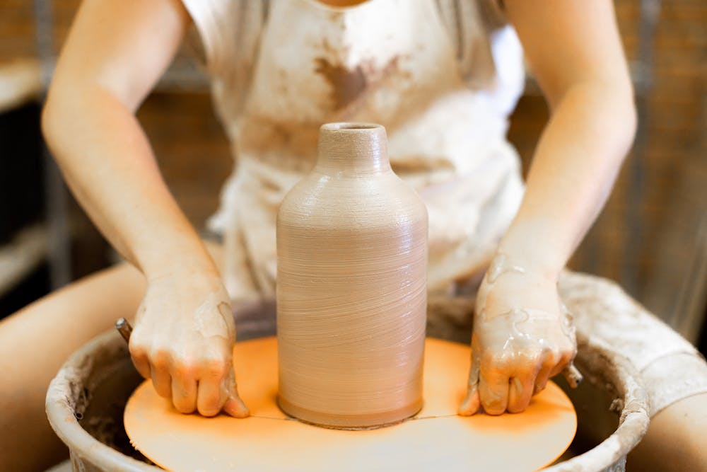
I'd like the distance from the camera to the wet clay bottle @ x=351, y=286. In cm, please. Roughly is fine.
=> 91
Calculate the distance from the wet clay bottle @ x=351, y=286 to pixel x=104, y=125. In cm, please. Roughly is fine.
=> 32
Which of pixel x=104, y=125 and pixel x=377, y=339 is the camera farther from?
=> pixel x=104, y=125
